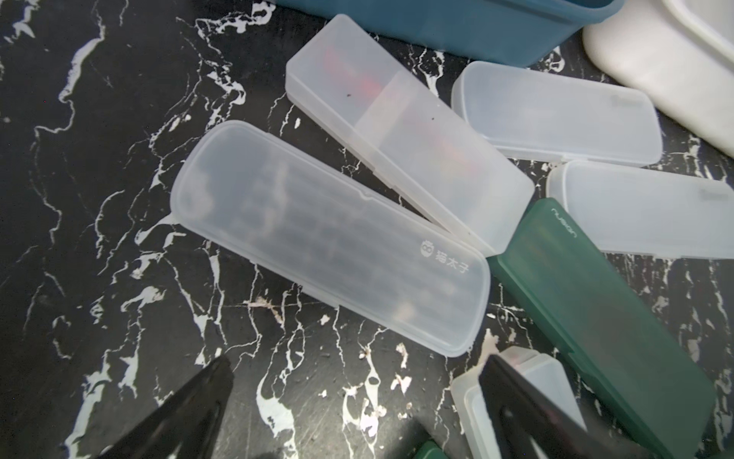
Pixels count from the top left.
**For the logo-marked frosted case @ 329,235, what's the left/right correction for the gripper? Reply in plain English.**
Centering the tool tip on the logo-marked frosted case @ 329,235 calls for a sideways translation of 2.0cm to the left.

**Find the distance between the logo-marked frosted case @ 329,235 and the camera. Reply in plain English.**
The logo-marked frosted case @ 329,235 appears at a camera distance of 17.5cm.

